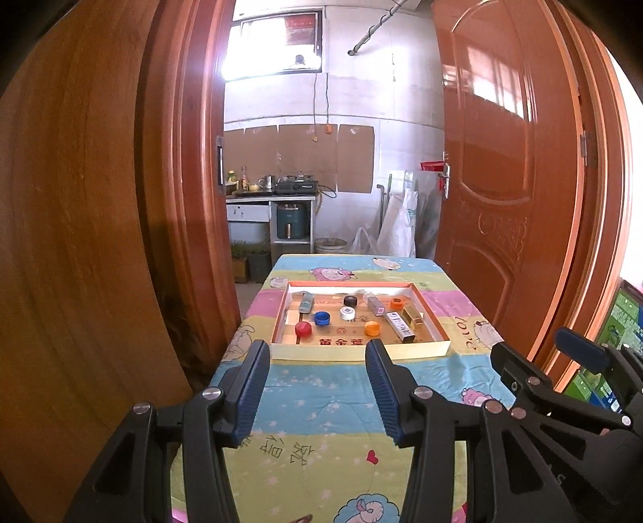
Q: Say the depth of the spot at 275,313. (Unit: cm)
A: 50.2 cm
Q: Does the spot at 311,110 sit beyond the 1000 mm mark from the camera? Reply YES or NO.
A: YES
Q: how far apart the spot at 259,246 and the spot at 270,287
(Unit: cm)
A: 162.6 cm
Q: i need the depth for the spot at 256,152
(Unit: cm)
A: 208.2 cm
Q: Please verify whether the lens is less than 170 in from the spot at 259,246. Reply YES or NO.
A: YES
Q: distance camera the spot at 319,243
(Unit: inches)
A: 85.4 in
